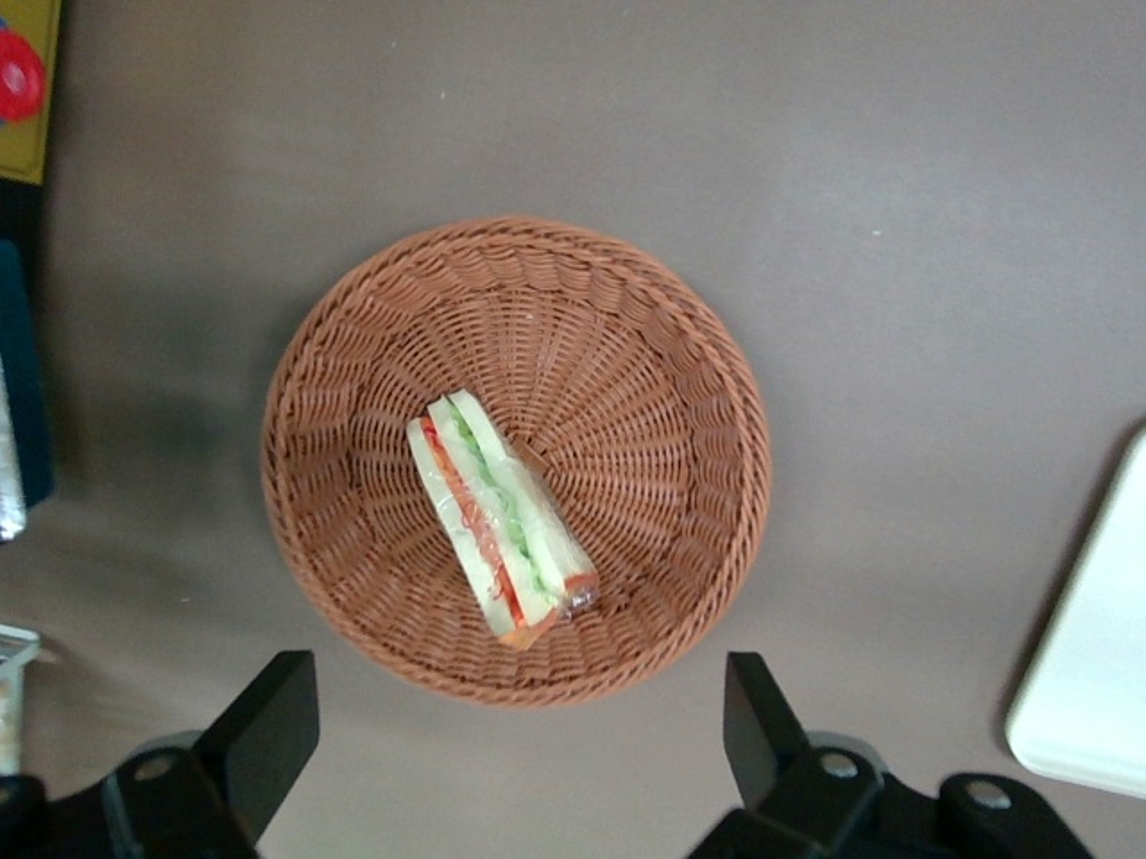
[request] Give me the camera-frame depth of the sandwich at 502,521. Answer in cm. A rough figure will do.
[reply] 37 cm
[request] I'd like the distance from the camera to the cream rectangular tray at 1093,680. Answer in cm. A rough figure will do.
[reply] 47 cm
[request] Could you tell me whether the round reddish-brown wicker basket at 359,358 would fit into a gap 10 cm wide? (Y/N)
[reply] N
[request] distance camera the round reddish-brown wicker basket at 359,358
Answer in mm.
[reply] 417 mm
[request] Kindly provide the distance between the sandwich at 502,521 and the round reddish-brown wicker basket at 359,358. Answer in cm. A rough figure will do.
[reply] 14 cm
